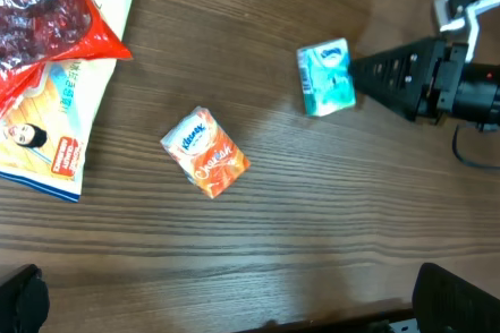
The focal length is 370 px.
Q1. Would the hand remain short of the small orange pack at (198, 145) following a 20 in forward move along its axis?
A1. No.

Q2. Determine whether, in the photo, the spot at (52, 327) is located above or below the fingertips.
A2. Below.

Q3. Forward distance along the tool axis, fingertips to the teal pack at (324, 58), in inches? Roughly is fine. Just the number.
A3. 12

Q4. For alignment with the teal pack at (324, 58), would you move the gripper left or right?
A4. right

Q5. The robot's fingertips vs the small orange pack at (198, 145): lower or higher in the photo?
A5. Lower.

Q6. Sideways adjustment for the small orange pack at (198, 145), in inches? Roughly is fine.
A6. 1 to the left

